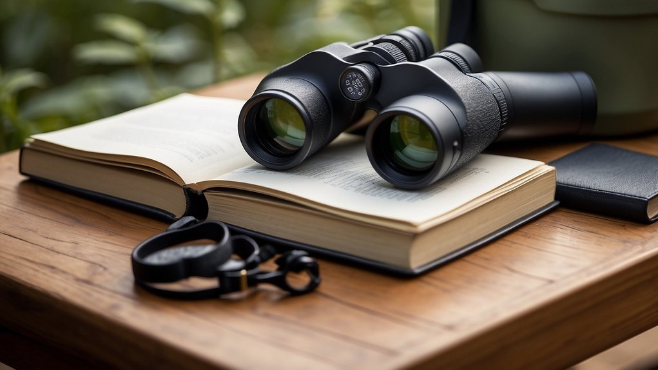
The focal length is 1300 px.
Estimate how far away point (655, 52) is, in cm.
82.4
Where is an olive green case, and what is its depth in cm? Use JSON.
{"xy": [593, 38], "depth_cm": 81.6}
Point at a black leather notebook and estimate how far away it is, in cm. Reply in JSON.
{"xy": [630, 182], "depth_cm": 72.8}
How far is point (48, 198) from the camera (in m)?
0.749
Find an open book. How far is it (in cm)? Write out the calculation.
Location: (289, 200)
Edge pixels: (23, 149), (555, 204)
Size in the image = sqrt((555 - 23)^2 + (204 - 149)^2) = 535 px
Actual size ≈ 28.8 cm
Distance = focal length * actual size / size in the image = 1300 * 28.8 / 535 = 70.0 cm
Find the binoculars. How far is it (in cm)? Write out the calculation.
Location: (407, 105)
Edge pixels: (241, 111), (595, 102)
Size in the image = sqrt((595 - 241)^2 + (111 - 102)^2) = 354 px
Actual size ≈ 19.3 cm
Distance = focal length * actual size / size in the image = 1300 * 19.3 / 354 = 70.9 cm
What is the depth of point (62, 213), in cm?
72.6
